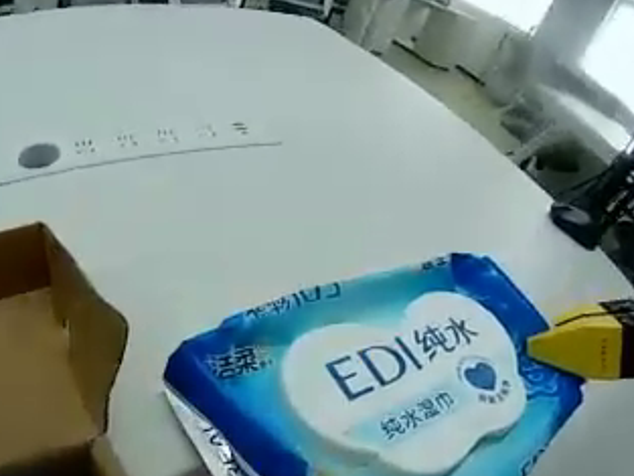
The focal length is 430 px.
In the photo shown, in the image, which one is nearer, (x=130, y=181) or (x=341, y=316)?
(x=341, y=316)

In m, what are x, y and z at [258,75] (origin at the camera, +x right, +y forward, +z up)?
(-0.084, 0.590, 0.239)

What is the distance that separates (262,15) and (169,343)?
2.921 feet

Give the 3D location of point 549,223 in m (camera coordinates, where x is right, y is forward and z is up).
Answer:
(0.342, 0.564, 0.030)

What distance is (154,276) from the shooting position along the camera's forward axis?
0.274 metres

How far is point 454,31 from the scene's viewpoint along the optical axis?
12.842 feet

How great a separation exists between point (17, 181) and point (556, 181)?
242.5cm

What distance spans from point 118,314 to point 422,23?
4686 millimetres

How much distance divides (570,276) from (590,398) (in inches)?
7.54

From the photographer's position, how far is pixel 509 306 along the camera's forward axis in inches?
7.63

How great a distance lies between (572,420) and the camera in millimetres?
295

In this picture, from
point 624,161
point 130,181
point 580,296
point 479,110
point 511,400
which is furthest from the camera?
point 479,110

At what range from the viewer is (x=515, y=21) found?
377.6 centimetres

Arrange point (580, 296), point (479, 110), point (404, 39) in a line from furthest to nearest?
point (404, 39), point (479, 110), point (580, 296)

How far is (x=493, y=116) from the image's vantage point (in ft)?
11.716

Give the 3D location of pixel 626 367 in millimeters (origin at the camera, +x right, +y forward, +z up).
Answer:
(140, 148, -53)

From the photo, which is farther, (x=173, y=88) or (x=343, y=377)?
(x=173, y=88)

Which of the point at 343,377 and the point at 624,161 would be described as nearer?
the point at 343,377

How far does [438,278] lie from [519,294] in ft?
0.147

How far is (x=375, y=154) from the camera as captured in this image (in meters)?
0.509

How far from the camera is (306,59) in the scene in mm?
719

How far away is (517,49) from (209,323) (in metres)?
4.564

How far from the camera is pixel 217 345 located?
0.470 ft
